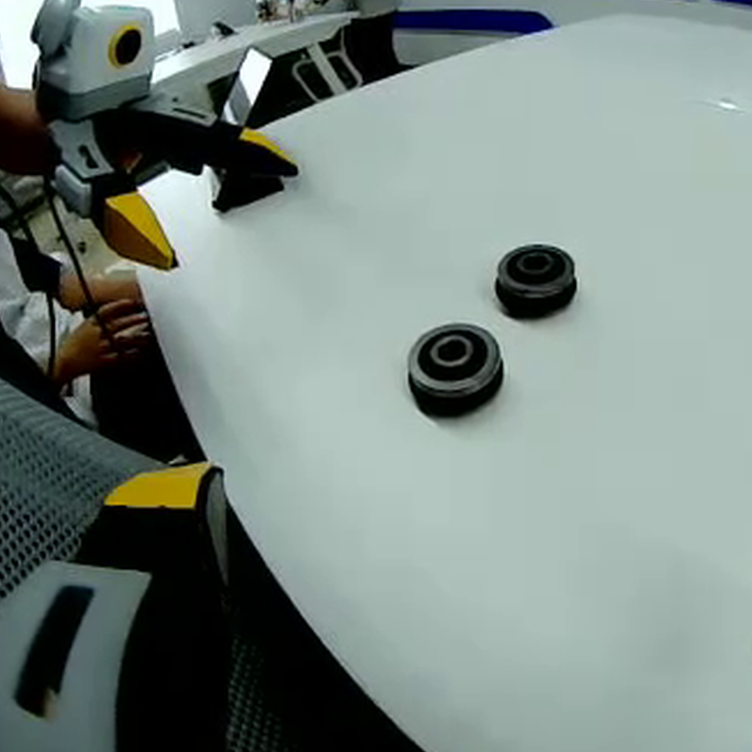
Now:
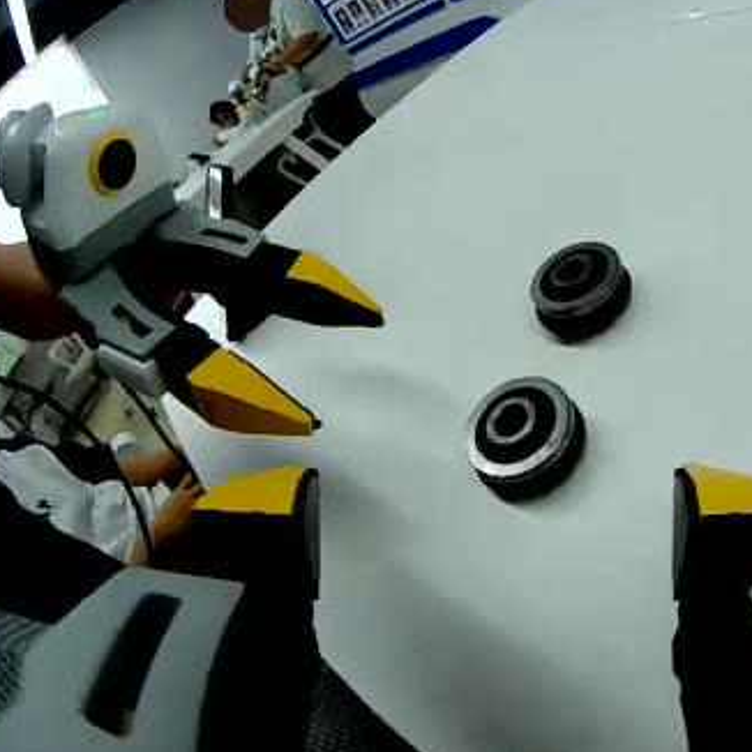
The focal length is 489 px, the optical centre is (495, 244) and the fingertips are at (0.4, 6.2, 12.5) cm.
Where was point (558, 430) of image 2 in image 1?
[484, 371]
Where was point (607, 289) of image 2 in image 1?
[558, 287]
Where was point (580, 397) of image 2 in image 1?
[506, 357]
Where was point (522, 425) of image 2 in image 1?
[459, 357]
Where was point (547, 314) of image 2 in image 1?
[505, 288]
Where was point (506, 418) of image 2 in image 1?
[448, 348]
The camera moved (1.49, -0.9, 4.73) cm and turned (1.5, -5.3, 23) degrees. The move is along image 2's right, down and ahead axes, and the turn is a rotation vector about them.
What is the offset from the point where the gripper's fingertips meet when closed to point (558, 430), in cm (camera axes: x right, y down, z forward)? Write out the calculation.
In image 1: (484, 371)
Lens distortion: too large to triangulate
Estimated depth: about 15.1 cm
Right of the camera: about 2.0 cm
Down from the camera: about 6.1 cm
From the fingertips = (right, down, depth) - fingertips = (2.0, 6.1, 15.1) - (0.4, 6.2, 12.5) = (1.6, -0.1, 2.6) cm
Is that point where the fingertips would close? no
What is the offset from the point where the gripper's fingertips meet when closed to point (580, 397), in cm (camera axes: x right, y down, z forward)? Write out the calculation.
In image 1: (506, 357)
Lens distortion: too large to triangulate
Estimated depth: about 17.9 cm
Right of the camera: about 3.2 cm
Down from the camera: about 5.9 cm
From the fingertips = (right, down, depth) - fingertips = (3.2, 5.9, 17.9) - (0.4, 6.2, 12.5) = (2.8, -0.3, 5.4) cm
Is that point where the fingertips would close? no
